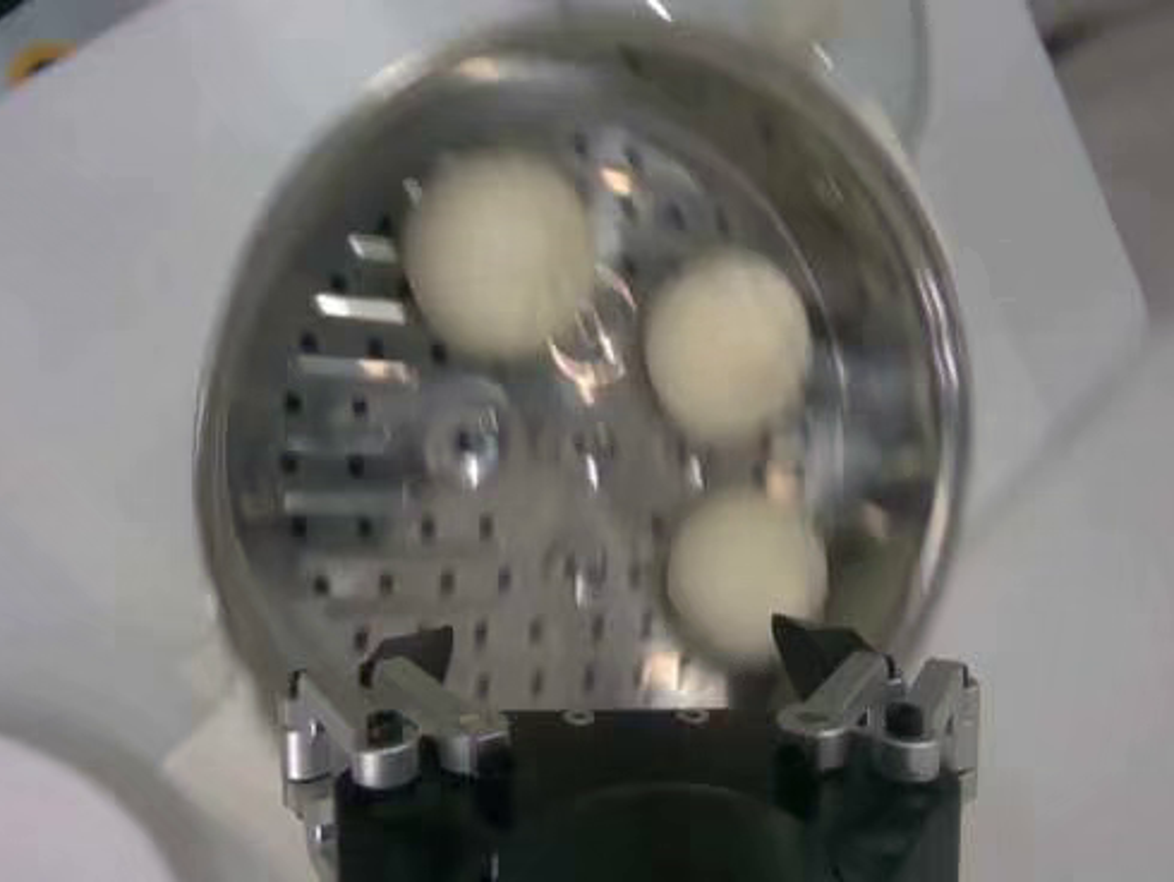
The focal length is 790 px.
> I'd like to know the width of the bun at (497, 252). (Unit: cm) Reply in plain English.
Around 7.1 cm across.
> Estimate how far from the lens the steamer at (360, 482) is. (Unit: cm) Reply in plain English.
It's 30.8 cm away.
